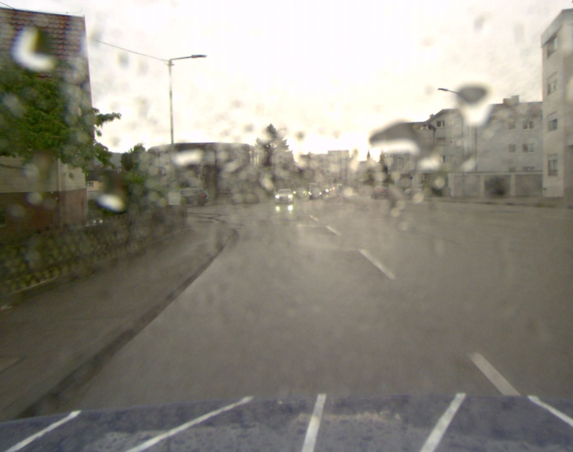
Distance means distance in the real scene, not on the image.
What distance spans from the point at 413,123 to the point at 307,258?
65477mm

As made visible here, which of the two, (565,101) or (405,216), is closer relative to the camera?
(405,216)

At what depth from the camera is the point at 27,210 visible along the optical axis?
579 inches

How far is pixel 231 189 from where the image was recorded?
6020 cm

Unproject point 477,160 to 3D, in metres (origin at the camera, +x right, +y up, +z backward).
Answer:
(22.20, 7.50, -45.21)

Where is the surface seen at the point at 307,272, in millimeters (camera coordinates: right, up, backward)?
(447, -868, -7973)

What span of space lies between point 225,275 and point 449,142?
61.9 m

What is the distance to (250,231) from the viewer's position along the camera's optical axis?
1599 centimetres

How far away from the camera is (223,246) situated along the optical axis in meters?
11.5

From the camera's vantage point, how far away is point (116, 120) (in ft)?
34.3

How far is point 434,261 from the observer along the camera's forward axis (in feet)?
26.8

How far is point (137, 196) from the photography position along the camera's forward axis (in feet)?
53.1

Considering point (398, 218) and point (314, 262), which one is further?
point (398, 218)

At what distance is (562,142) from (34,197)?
2999cm

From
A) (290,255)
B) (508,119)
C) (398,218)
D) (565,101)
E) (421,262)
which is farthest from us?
(508,119)

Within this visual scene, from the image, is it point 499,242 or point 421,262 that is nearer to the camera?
point 421,262

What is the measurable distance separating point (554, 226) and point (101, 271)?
1258 cm

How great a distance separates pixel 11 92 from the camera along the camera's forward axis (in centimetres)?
1107

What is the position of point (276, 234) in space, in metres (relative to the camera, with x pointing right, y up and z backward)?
(-0.28, -0.25, -14.43)

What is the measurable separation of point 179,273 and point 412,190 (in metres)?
51.2

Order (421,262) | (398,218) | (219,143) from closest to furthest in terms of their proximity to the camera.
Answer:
(421,262), (398,218), (219,143)

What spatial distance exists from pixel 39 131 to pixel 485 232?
38.5ft

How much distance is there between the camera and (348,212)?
74.3ft
